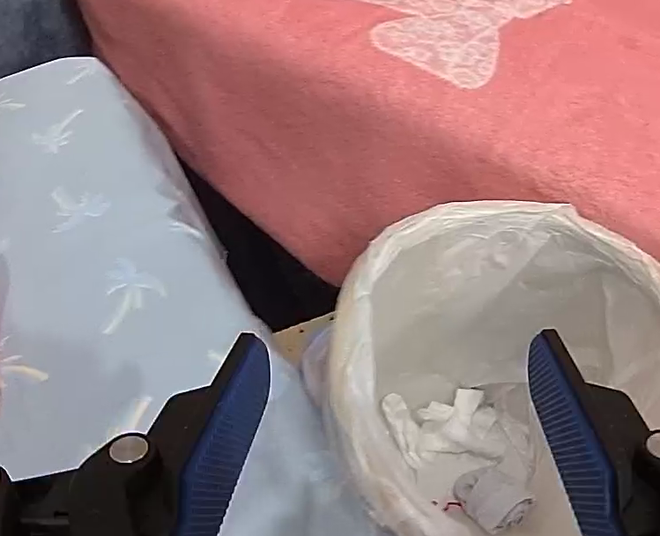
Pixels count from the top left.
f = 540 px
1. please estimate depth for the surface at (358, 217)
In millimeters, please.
462 millimeters
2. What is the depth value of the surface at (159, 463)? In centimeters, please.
8.2 centimeters
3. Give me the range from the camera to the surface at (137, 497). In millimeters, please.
76 millimeters
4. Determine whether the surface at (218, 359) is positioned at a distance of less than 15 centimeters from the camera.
nope
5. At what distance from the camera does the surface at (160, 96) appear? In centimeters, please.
57.1 centimeters
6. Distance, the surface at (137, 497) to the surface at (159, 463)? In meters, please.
0.007 meters
